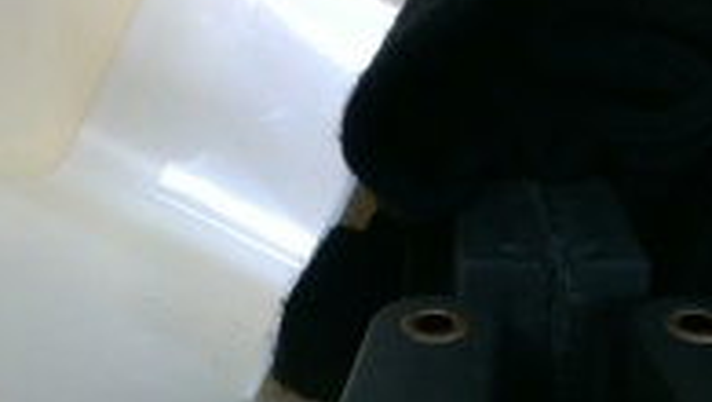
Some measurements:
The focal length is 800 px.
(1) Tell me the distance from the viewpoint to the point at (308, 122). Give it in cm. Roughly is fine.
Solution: 14 centimeters
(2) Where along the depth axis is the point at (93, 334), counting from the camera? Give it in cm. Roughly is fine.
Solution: 9 centimeters
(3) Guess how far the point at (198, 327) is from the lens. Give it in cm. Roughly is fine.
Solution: 11 centimeters
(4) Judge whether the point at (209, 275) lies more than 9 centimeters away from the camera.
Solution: Yes
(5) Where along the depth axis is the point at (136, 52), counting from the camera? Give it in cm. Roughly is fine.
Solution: 14 centimeters
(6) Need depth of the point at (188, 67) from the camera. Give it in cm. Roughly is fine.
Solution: 14 centimeters
